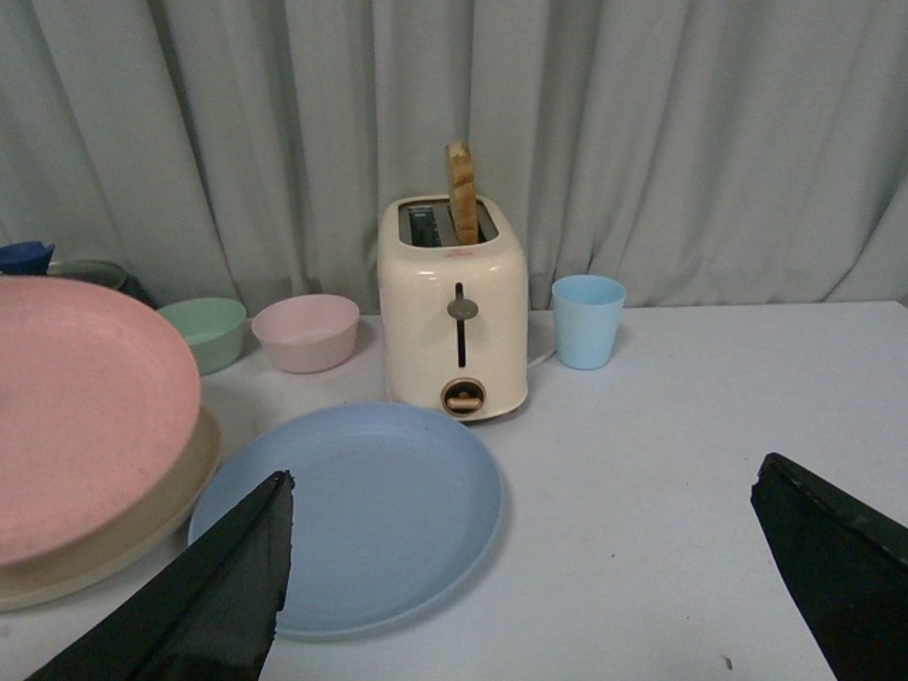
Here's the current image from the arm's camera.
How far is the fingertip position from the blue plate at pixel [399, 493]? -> The gap is 14.5 in.
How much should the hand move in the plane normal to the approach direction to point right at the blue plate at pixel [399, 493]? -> Move 2.1 in left and 10.2 in down.
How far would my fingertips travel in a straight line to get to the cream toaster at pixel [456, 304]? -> I estimate 13.9 in.
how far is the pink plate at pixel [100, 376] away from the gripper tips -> 16.5 in, roughly.
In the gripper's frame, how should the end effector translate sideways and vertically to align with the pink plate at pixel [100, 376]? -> Move 10.8 in left and 6.3 in down.
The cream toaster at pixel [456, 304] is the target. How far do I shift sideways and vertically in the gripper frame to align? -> You'd move 0.3 in left and 5.0 in down.
